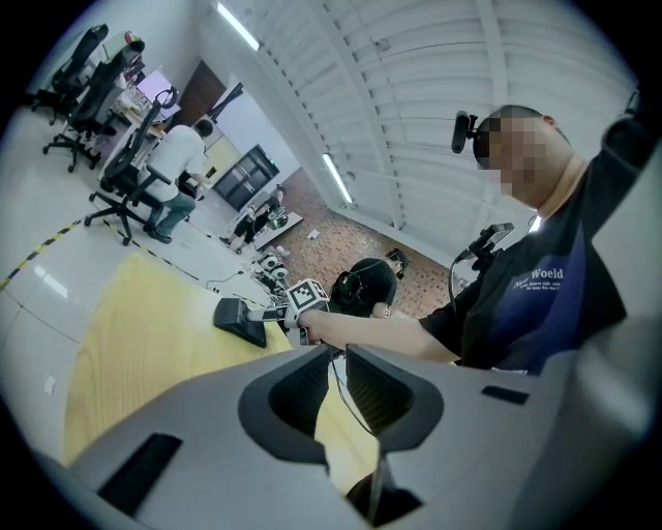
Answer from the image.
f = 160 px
Looking at this photo, what's the depth of the point at (304, 201), in metres? Reply in plain English.
5.57 m, roughly.
Looking at this photo, what's the depth of the point at (460, 248), in metres? Reply in plain English.
2.37 m, roughly.
Looking at this photo, what's the depth of the point at (286, 270), in metres? Reply in plain English.
3.75 m, roughly.
